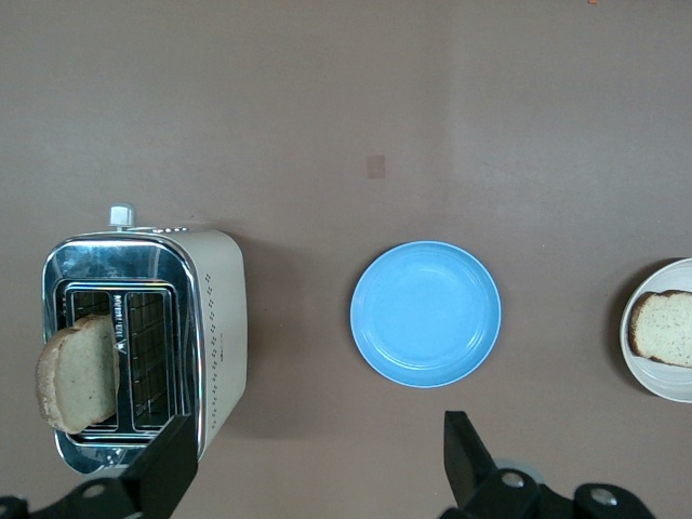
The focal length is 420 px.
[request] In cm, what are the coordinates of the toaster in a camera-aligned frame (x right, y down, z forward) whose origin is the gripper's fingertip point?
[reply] -15.9, -4.2, 22.7
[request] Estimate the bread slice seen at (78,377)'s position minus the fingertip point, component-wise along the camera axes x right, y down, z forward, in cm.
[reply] -23.8, 4.2, 21.7
